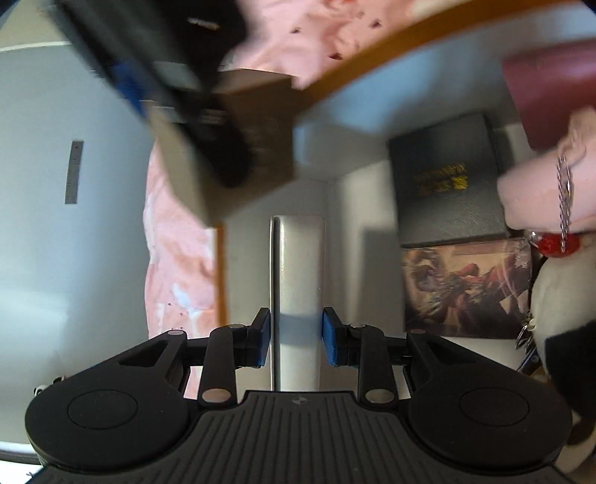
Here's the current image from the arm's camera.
Q: What is the distance between the camera and the spot at column 287, row 469?
A: 0.036 metres
Q: The spot at column 349, row 317 is how far from the camera?
A: 0.206 metres
Q: Compute the depth difference, the spot at column 355, row 301 minus the spot at column 217, row 410.
A: 0.150 metres
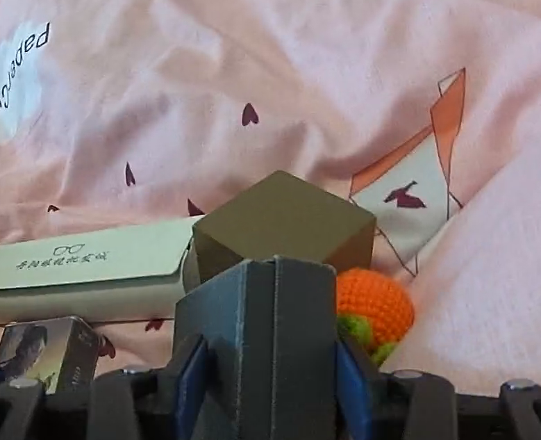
Q: What is the distance between the camera and the spot at column 414, row 163?
A: 0.259 metres
Q: The spot at column 417, row 64 is how far from the camera?
A: 0.265 metres
Q: Compute the depth difference, the spot at column 323, row 94 minus the spot at column 517, row 176.
A: 0.107 metres
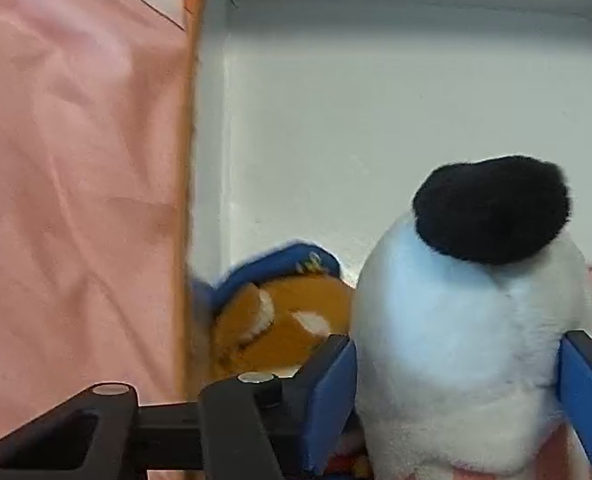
Q: What is the distance between the camera and the spot at column 8, row 128?
A: 0.235 metres
Q: The spot at column 344, row 84 is how far from the camera?
A: 0.297 metres
Q: Compute the depth difference, the spot at column 376, row 33 minus the spot at column 25, row 439.
A: 0.224 metres
